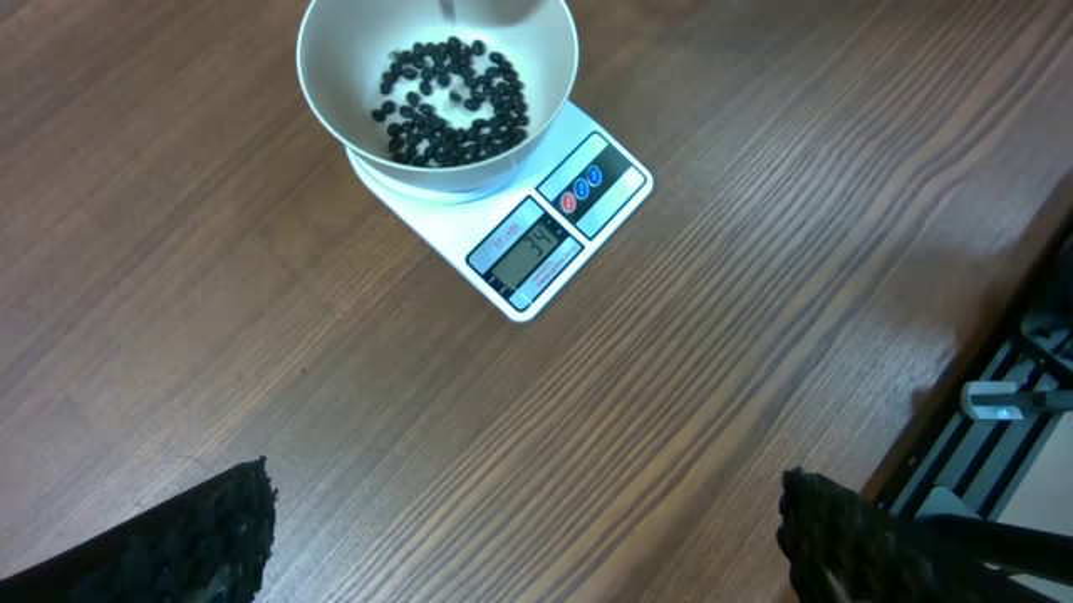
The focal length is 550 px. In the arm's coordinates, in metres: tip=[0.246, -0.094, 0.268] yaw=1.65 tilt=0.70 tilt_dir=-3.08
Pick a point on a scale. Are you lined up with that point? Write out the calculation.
Scale: pixel (540, 237)
Spot straight below the gripper: (528, 452)
Gap right in the image ≈ 0.006 m
Gap up in the image ≈ 0.147 m
Image right, in the arm's axes = (cos(yaw), sin(yaw)) = (cos(1.65), sin(1.65)) = (-0.079, 0.997)
Image up, in the arm's axes = (-sin(yaw), cos(yaw)) = (-0.997, -0.079)
Move = gap right × image right + gap up × image up = 0.006 × (-0.079, 0.997) + 0.147 × (-0.997, -0.079) = (-0.147, -0.006) m
Target = tip + move = (0.246, -0.094) + (-0.147, -0.006) = (0.099, -0.100) m
Length of the move = √((-0.147)² + (-0.006)²) = 0.147 m
Lined up (within 0.02 m)? 0.147 ≥ 0.02, so no
